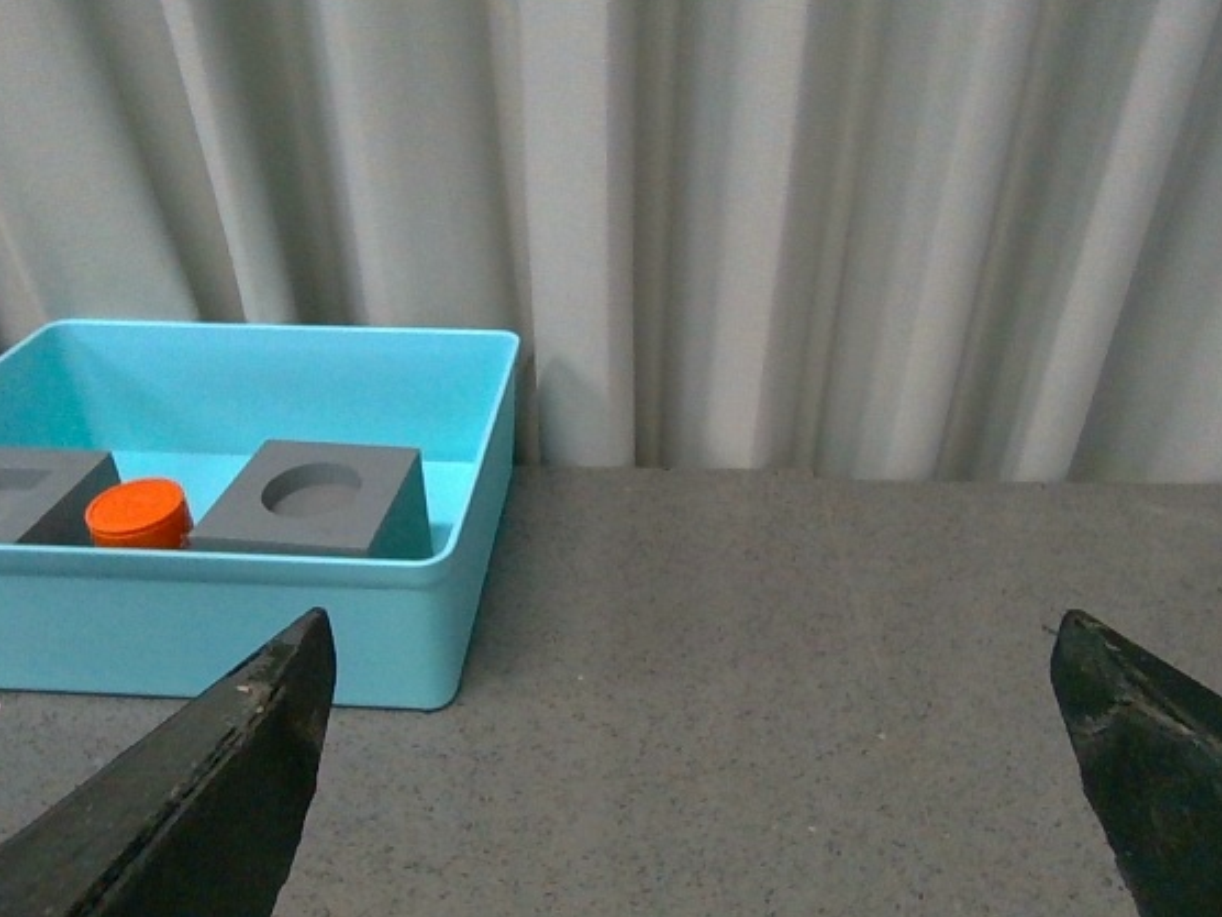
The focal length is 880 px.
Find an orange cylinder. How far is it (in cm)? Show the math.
Location: (137, 515)
Edge pixels: (84, 513), (187, 513)
Apparent span = 187 - 84 = 103 px
True span ≈ 4.8 cm
Distance from the camera = focal length * true span / apparent span = 880 * 4.8 / 103 = 41.0 cm
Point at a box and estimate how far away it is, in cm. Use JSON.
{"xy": [187, 625], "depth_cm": 40.0}
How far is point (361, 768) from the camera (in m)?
0.40
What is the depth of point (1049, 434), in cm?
59.9
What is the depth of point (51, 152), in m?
0.52
